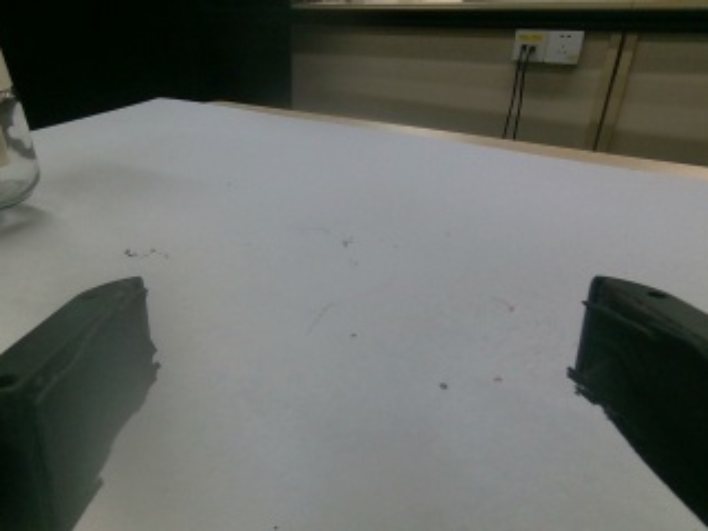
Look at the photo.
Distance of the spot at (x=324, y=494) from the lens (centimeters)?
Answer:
15.2 centimeters.
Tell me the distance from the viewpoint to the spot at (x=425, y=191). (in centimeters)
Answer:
36.0 centimeters.
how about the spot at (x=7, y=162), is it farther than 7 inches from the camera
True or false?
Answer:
True.
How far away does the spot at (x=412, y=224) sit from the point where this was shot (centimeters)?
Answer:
31.3 centimeters.
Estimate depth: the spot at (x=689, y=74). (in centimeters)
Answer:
124.3 centimeters.
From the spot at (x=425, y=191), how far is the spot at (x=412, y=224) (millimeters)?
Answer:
57 millimeters.
